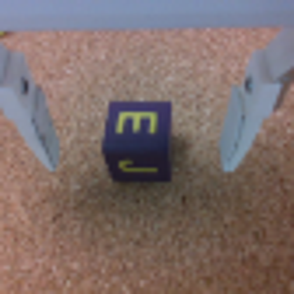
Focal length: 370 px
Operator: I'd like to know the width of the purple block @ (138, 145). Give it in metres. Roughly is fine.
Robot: 0.03
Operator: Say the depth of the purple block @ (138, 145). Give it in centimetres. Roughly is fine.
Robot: 18
